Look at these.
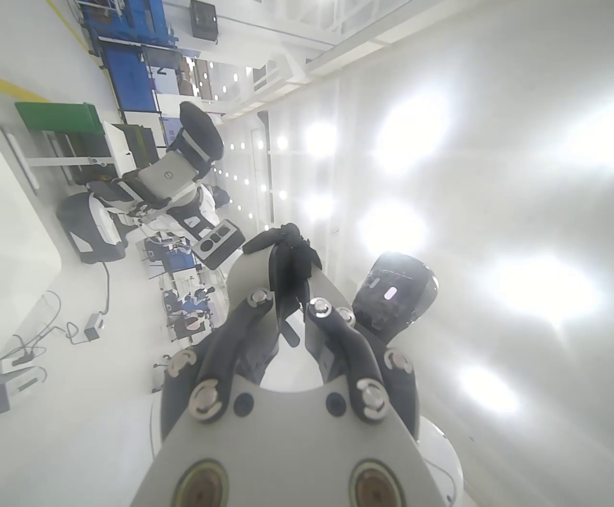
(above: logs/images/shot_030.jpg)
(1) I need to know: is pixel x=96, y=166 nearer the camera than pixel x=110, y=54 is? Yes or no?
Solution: yes
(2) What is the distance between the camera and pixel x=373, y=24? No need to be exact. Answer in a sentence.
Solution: It's roughly 5.0 m from the lens.
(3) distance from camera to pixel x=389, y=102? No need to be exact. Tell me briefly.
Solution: 6.0 m from the camera.
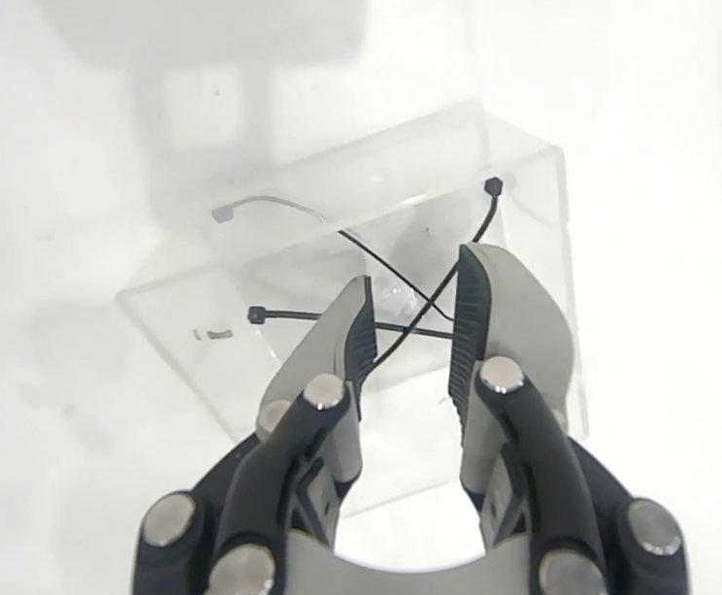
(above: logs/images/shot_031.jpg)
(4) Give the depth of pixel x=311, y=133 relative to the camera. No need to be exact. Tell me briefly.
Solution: Depth: 0.1 m.
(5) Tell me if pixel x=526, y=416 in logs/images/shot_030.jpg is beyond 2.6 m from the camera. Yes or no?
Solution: yes
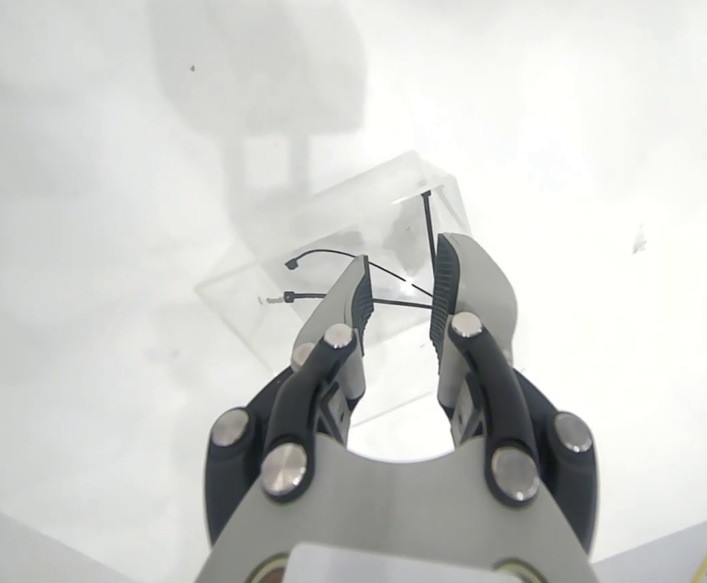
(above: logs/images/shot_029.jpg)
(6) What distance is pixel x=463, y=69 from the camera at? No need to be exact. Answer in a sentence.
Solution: I'd estimate 0.1 m.
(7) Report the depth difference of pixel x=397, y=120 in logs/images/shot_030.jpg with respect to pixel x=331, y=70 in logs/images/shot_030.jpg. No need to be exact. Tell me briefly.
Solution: Looks like -1.2 m.
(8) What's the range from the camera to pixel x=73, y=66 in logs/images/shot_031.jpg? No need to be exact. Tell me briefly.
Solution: 0.1 m from the camera.
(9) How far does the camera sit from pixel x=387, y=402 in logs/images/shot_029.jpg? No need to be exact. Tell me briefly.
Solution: Around 0.2 m.
